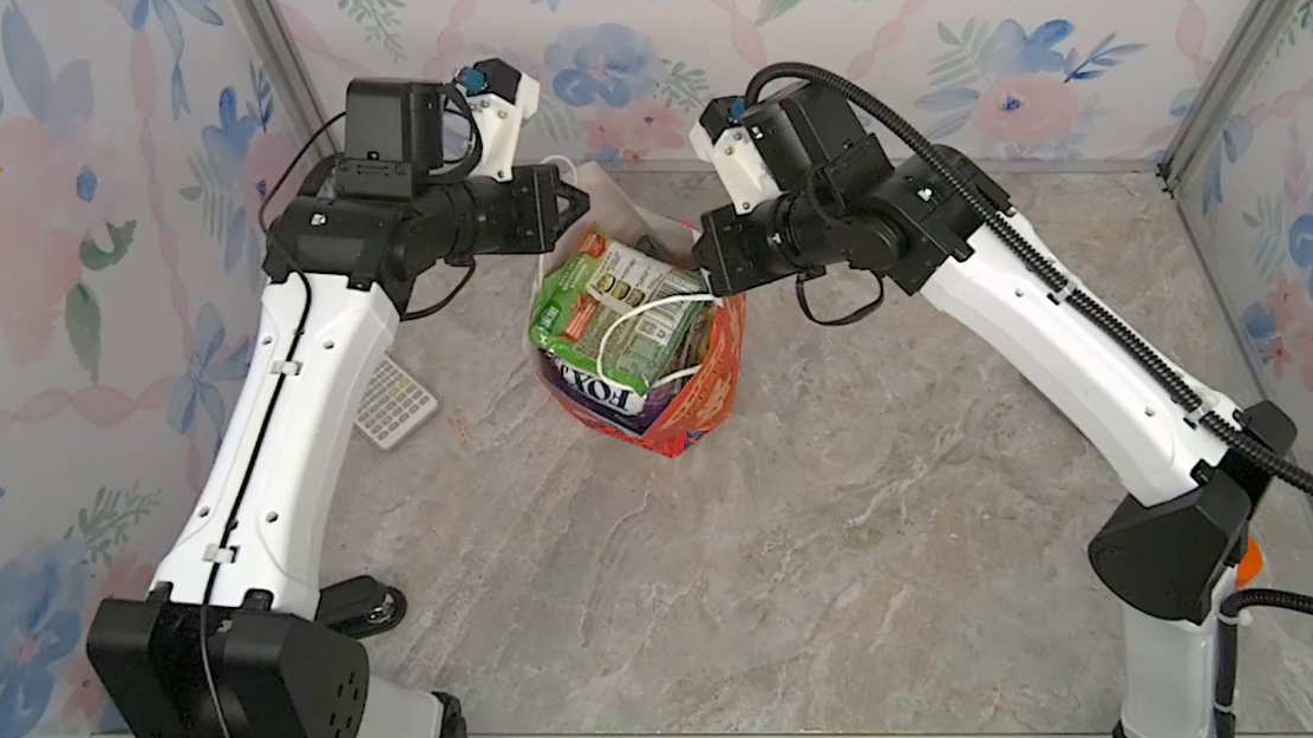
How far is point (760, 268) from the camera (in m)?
0.666
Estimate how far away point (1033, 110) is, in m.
1.200
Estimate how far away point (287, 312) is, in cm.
48.5
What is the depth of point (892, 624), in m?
0.850
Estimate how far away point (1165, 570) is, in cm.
49.9
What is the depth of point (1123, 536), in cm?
50.9
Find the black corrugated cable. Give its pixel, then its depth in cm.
(994, 185), 53.5 cm
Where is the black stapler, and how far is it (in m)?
(361, 606), 0.806 m
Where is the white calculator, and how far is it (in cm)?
(396, 404), 98.2 cm
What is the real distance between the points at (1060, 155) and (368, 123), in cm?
101.4
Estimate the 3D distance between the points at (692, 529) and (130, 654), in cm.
57.8
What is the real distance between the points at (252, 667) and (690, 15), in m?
0.868
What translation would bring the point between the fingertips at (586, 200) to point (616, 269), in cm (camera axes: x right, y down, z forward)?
2.3, 6.0, 3.6
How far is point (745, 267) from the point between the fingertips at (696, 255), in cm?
10.3
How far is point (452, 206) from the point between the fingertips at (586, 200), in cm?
15.6
